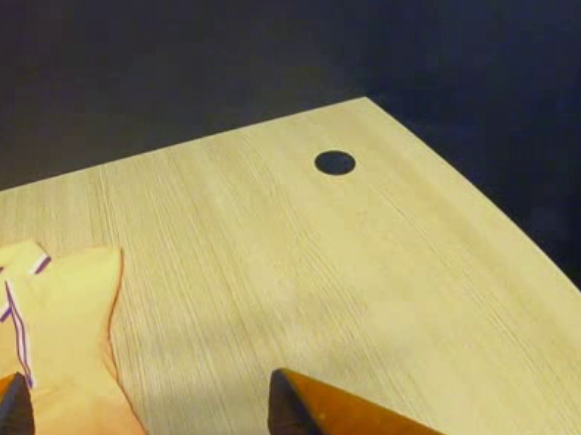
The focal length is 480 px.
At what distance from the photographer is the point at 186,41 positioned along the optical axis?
547mm

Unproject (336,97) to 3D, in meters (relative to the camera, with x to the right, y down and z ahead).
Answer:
(0.079, -0.209, 0.725)

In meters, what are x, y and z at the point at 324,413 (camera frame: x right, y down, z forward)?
(0.013, 0.062, 0.124)

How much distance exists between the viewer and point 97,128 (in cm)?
59.3

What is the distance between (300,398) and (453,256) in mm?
398

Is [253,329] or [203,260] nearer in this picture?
[253,329]

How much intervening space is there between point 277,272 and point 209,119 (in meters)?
0.30

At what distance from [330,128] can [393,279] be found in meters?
0.33

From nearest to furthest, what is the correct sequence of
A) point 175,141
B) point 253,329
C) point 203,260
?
point 253,329 → point 203,260 → point 175,141

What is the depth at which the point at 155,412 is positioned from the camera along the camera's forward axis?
0.35m

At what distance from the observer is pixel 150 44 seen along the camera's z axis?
0.53 metres

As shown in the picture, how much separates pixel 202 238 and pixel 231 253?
4.4cm

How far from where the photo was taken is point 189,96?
0.62 metres

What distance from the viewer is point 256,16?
1.833 ft

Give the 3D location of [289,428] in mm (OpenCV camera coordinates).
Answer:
(4, 71, 131)

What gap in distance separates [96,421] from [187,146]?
469 millimetres

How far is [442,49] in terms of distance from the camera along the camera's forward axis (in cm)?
71.8

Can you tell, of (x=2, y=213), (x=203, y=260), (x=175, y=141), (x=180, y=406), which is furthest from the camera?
(x=175, y=141)

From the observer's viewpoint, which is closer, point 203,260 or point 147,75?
point 203,260

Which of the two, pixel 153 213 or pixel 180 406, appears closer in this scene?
pixel 180 406

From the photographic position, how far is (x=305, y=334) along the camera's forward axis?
16.62 inches

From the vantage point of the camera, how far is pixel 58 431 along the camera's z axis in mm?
322

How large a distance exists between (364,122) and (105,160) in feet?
1.32
